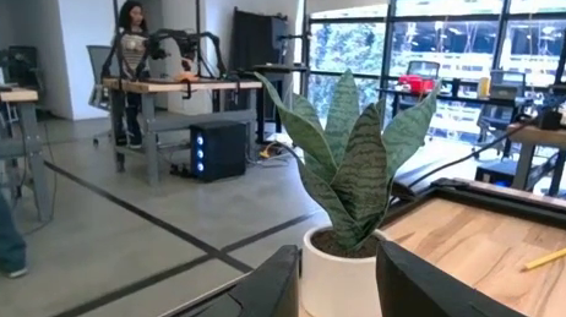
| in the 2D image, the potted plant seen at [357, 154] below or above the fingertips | above |
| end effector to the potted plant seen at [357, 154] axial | 0.218 m |
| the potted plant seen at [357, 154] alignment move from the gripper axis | 0.036 m to the right, then 0.027 m down |
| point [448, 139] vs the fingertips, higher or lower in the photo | higher |
